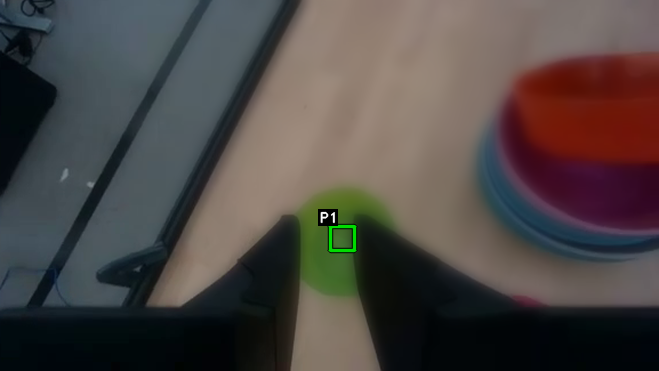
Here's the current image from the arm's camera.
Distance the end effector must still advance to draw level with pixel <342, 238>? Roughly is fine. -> 293 mm.
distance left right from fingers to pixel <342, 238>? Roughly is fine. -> Right: 43 mm.
